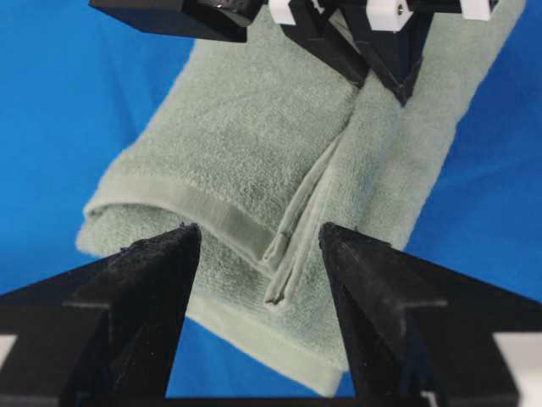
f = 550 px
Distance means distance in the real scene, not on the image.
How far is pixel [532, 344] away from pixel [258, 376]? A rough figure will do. That's roughly 28 centimetres.
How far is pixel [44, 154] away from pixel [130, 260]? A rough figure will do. That's roughly 32 centimetres.
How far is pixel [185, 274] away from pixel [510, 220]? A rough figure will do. That's roughly 27 centimetres.
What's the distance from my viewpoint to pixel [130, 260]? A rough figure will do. Looks like 11 centimetres.
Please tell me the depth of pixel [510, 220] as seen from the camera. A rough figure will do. About 35 centimetres.
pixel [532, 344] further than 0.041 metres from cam Yes
